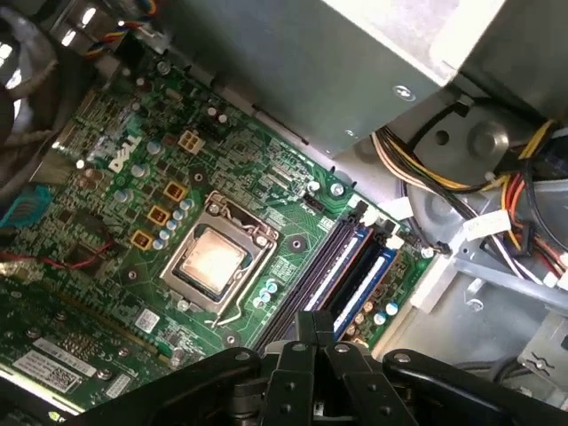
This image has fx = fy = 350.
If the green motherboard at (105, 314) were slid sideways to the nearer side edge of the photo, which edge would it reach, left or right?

Left.

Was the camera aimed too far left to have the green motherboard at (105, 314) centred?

No.

